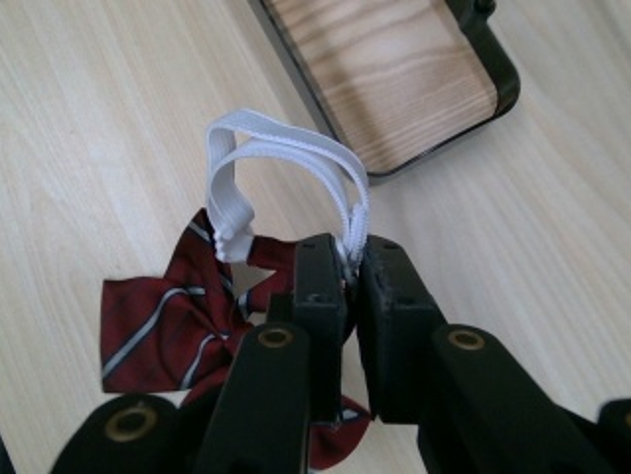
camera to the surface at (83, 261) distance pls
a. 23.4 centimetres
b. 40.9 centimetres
a.
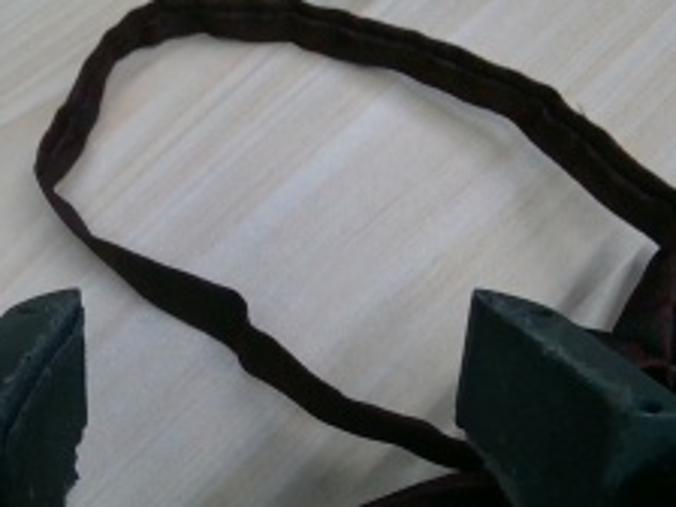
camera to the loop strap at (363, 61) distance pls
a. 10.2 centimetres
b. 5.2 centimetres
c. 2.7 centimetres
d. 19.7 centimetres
d.
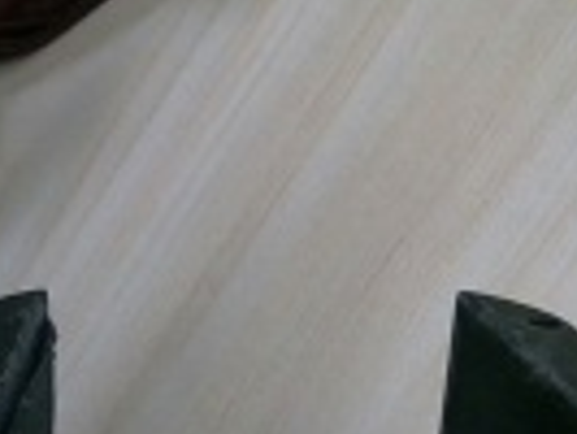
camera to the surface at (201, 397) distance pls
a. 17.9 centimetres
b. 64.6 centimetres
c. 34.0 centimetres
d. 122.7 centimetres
a.
